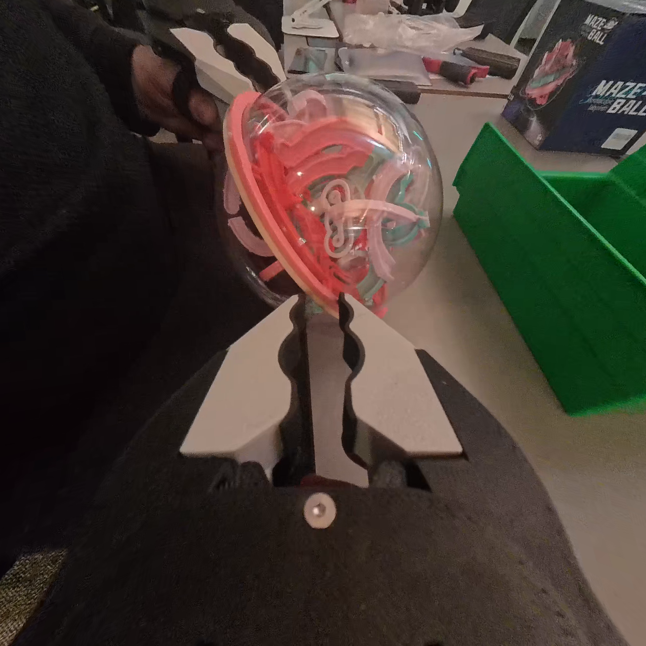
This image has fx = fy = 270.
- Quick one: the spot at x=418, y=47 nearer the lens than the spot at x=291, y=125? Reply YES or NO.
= NO.
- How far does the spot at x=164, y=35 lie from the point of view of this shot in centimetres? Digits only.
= 20
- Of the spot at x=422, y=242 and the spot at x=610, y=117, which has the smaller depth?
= spot at x=422, y=242
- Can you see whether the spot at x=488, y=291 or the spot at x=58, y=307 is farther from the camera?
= spot at x=488, y=291
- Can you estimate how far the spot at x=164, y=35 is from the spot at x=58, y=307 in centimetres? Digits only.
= 21
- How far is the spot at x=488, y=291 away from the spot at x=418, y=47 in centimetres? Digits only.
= 72
